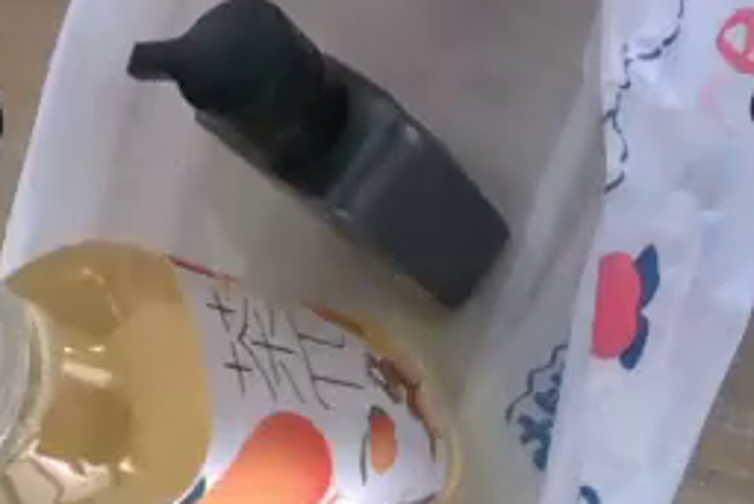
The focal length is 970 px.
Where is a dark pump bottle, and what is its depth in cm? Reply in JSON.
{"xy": [296, 113], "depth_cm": 21.4}
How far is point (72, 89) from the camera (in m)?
0.261
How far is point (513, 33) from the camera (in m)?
0.344
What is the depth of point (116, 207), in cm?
25.9
